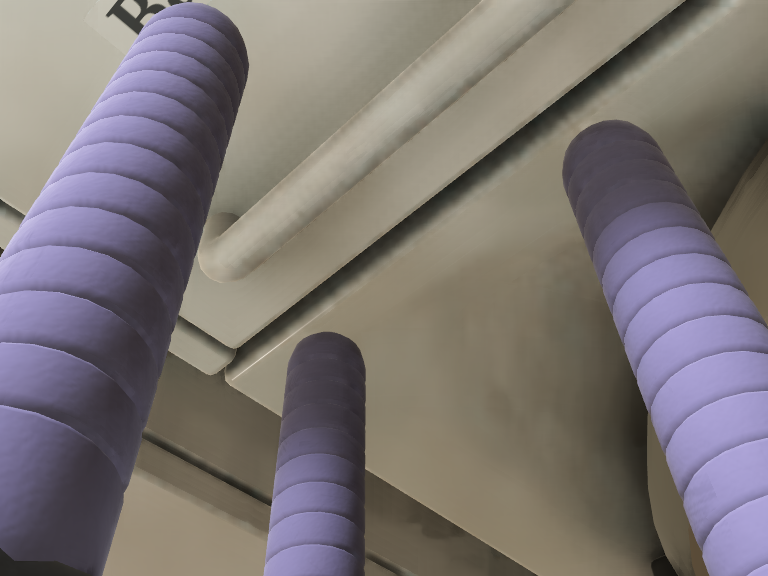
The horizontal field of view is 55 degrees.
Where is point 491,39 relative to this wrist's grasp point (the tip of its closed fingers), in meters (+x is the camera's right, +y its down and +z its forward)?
(0.022, -0.030, 0.003)

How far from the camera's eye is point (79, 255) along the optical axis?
0.206 feet

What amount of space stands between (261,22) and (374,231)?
63 mm

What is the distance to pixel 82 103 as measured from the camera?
176mm

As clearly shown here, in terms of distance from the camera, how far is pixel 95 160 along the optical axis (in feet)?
0.243

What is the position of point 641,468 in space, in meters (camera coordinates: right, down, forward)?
(0.096, 0.067, 0.273)

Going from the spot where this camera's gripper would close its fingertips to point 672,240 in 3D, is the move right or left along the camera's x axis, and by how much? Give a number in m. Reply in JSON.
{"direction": "right", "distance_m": 0.039}

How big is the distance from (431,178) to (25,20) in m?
0.101

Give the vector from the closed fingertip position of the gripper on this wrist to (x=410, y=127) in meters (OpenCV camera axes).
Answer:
(0.007, -0.016, 0.015)

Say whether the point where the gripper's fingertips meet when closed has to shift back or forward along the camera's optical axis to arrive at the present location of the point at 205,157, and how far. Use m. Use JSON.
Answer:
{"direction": "back", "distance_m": 0.053}

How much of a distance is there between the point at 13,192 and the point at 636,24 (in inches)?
6.31

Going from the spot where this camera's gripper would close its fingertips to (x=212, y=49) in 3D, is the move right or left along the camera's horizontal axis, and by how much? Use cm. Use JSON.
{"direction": "left", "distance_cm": 2.3}

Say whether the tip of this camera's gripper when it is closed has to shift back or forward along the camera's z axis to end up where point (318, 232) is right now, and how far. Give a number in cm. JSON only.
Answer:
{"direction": "forward", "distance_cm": 6.1}

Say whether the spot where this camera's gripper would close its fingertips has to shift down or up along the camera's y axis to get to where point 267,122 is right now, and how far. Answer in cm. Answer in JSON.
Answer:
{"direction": "up", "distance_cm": 2.2}

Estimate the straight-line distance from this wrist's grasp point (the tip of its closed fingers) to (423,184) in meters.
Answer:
0.054

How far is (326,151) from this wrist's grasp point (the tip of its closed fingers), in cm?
2.8

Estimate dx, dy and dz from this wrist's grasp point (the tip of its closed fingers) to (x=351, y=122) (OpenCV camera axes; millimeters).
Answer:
(-6, -18, 19)

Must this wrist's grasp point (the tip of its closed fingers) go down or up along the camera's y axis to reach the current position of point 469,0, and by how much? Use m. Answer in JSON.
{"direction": "up", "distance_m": 0.045}

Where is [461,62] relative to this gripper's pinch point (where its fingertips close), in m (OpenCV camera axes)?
(0.016, -0.027, 0.006)

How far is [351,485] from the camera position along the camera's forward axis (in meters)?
0.130
